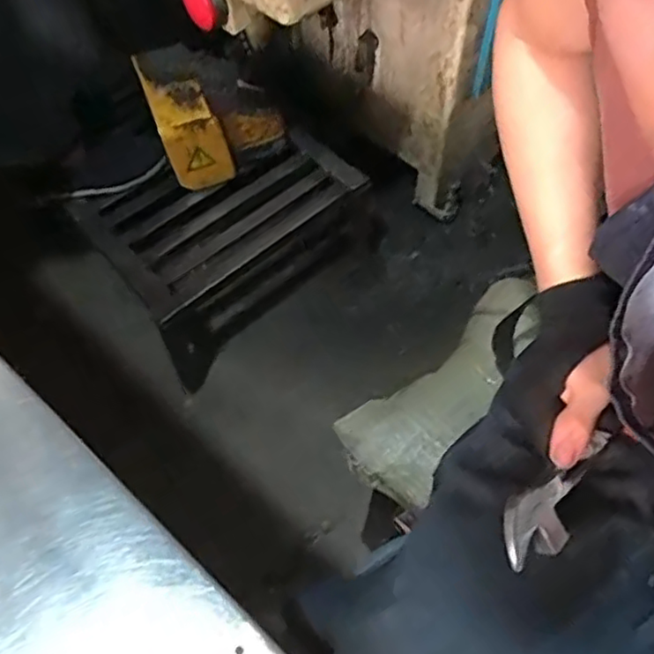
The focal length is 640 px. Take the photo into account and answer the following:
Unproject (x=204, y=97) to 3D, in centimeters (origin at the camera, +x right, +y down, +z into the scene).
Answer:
(-21.1, -39.8, 111.6)

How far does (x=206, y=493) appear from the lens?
120.4cm

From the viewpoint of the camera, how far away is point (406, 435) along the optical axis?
65.3 centimetres

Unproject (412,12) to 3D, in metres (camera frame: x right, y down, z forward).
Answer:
(0.147, -0.538, 1.104)

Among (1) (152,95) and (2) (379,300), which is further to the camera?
(2) (379,300)

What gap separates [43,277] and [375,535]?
732 mm

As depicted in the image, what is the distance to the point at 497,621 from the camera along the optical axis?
0.38 metres

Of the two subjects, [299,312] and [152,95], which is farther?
[299,312]

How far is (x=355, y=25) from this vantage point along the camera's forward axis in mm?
1249

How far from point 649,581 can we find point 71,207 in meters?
1.04

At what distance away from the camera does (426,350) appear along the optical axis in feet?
4.52

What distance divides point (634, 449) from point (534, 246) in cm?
16.1

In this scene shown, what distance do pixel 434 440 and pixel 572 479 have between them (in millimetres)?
228

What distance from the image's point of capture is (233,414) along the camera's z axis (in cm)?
127.0

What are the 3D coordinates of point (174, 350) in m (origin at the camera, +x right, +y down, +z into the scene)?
(-0.295, 0.045, 1.244)

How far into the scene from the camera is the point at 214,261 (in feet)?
3.66

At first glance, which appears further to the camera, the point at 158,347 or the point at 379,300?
the point at 379,300

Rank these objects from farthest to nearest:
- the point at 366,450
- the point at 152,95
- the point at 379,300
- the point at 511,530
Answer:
the point at 379,300 > the point at 152,95 > the point at 366,450 > the point at 511,530

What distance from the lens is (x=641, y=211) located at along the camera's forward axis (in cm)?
33.7

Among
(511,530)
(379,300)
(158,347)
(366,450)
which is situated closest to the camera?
(511,530)

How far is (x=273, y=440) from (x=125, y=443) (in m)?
0.28

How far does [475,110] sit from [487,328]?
0.70 metres

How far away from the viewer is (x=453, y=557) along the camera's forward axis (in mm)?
406
